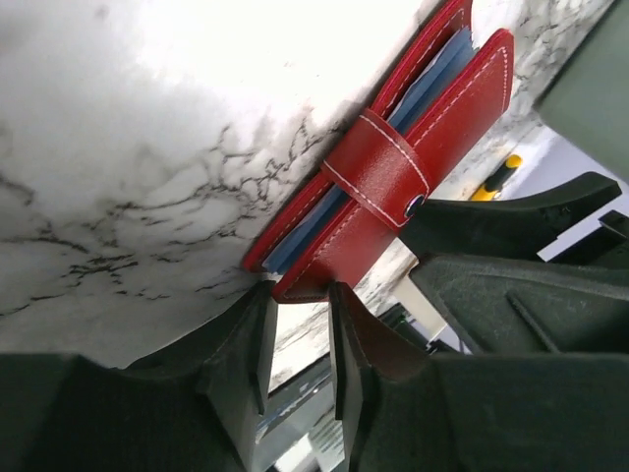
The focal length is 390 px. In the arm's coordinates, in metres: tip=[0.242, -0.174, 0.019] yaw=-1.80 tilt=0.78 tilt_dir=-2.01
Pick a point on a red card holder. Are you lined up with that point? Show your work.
Red card holder: at (385, 169)
Going straight down, the gripper lands at: (300, 289)
Error right in the picture ≈ 0.029 m
Error up in the picture ≈ 0.054 m
Picture right, in the arm's axes = (cos(yaw), sin(yaw)) = (cos(-1.80), sin(-1.80)) = (-0.227, -0.974)
Picture up, in the arm's axes = (-sin(yaw), cos(yaw)) = (0.974, -0.227)
Move = error right × picture right + error up × picture up = 0.029 × (-0.227, -0.974) + 0.054 × (0.974, -0.227) = (0.046, -0.041) m
Goal = tip + move = (0.242, -0.174) + (0.046, -0.041) = (0.288, -0.215) m
Distance to move = √(0.046² + (-0.041)²) = 0.062 m
Lined up (within 0.02 m)? 0.062 ≥ 0.02, so no
